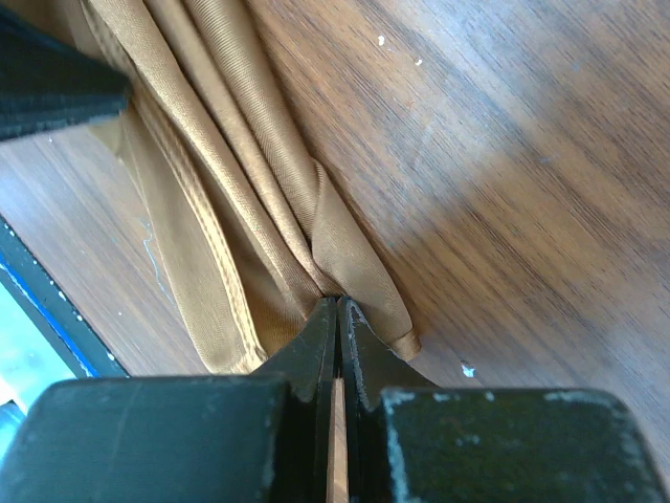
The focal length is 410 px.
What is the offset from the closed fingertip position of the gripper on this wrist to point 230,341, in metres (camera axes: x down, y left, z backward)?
(0.015, 0.044, -0.015)

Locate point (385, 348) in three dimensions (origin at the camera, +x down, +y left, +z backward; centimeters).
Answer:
(2.1, -1.0, -9.7)

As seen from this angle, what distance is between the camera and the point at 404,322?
0.140 metres

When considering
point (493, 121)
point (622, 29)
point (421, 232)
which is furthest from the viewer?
point (421, 232)

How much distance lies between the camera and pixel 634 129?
86 millimetres

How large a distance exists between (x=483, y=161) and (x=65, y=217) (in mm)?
275

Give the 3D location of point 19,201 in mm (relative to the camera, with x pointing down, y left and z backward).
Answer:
(-42, 244, -306)

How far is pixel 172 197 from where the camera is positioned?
16.6 cm

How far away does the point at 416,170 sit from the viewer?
0.386 ft

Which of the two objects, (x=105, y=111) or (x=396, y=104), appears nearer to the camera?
(x=396, y=104)

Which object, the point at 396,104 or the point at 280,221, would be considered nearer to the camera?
the point at 396,104

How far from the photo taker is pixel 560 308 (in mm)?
112

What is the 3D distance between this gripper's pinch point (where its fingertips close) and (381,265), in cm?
2.5

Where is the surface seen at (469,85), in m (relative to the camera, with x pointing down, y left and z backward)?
(-0.042, -0.031, -0.100)

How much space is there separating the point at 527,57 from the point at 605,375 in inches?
3.41

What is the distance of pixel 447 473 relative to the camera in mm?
29

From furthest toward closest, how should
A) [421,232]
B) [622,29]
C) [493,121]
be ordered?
[421,232] → [493,121] → [622,29]

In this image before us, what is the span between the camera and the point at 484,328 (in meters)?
0.128

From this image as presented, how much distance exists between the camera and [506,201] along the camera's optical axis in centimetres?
10.7

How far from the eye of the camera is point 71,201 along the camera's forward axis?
10.05 inches

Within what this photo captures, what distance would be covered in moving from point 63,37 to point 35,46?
0.032 m

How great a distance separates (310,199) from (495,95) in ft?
0.206

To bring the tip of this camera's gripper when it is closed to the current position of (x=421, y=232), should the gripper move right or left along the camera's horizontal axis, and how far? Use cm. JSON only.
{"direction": "right", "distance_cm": 2.5}

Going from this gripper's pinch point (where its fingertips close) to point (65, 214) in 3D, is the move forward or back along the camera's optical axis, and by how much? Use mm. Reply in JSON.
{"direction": "forward", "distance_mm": 119}

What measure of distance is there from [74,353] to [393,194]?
0.385 m

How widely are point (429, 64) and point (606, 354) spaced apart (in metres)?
0.090

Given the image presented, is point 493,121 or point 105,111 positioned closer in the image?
point 493,121
